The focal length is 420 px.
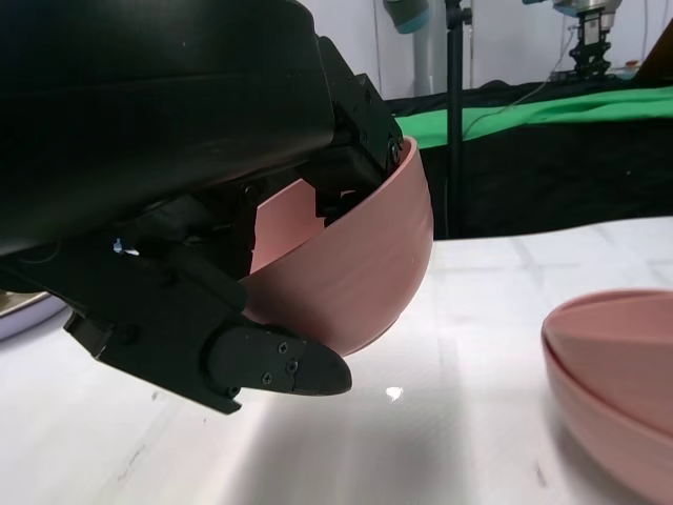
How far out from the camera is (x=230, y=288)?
3.80 inches

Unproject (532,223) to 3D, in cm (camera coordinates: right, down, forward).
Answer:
(34.7, -5.3, 75.6)

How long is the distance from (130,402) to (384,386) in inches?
6.37

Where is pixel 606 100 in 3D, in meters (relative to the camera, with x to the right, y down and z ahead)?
(0.466, -0.269, 0.728)

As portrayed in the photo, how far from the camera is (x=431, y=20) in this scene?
1.735 metres

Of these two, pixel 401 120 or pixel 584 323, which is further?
pixel 401 120

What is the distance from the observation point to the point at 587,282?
0.355m

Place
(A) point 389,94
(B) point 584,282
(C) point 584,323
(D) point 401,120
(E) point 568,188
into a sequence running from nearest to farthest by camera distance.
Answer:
(C) point 584,323 → (B) point 584,282 → (E) point 568,188 → (D) point 401,120 → (A) point 389,94

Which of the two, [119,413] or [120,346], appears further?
[119,413]

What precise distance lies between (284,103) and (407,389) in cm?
21.4

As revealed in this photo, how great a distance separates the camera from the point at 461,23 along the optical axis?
66.1 centimetres

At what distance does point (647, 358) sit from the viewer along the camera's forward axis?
0.445 feet

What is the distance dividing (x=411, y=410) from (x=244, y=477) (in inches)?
3.78

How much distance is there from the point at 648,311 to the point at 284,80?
0.216 metres

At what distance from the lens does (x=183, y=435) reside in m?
0.233

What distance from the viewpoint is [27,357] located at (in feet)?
1.054

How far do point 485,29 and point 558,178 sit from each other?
1.437m

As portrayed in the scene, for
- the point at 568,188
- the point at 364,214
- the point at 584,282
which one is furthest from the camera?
the point at 568,188

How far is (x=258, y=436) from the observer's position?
0.228 metres

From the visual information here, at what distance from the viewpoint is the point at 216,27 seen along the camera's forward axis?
67 millimetres

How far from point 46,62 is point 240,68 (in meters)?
0.029

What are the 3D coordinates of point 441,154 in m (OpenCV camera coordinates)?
(0.177, -0.177, 0.746)

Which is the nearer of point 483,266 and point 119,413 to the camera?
point 119,413
